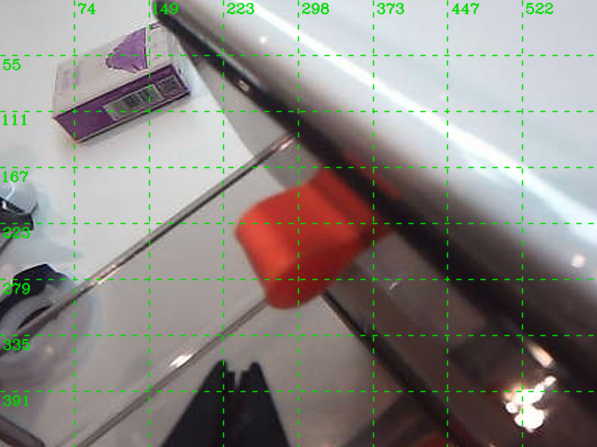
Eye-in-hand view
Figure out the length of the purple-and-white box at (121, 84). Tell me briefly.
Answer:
Tip to tip, the purple-and-white box at (121, 84) measures about 0.075 m.
